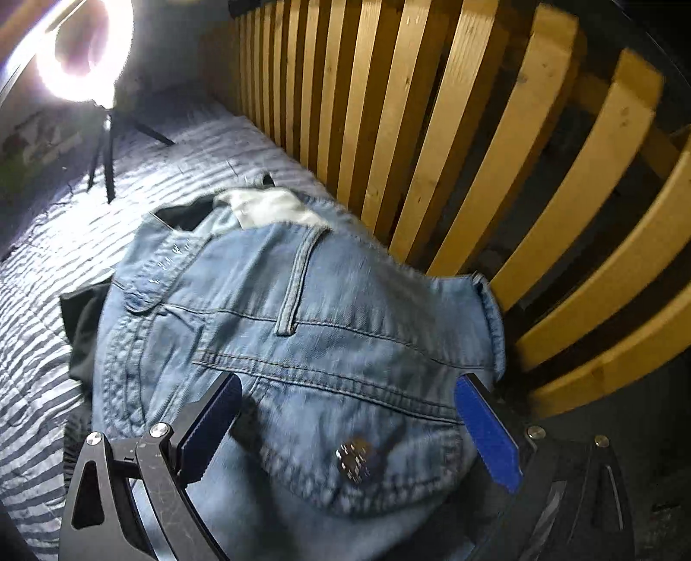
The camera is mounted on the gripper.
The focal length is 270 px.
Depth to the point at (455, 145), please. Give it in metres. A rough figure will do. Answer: Around 0.16 metres
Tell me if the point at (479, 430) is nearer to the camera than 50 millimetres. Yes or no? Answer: No
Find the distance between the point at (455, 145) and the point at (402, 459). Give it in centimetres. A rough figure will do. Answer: Around 20 centimetres
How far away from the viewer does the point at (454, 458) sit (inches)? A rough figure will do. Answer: Around 4 inches
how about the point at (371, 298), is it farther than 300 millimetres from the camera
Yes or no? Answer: No
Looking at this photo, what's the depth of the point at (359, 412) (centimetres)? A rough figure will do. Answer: Around 11 centimetres
